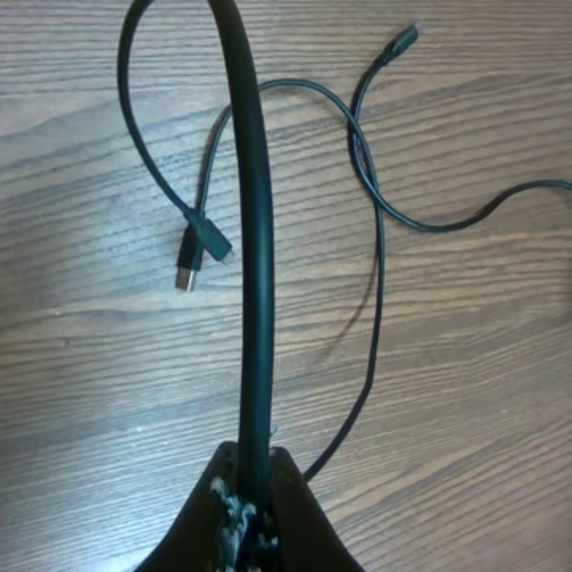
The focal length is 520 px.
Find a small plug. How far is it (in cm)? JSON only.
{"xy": [189, 255], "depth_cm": 31.9}
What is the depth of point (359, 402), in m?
0.37
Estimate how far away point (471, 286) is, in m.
0.39
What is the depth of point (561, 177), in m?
0.41
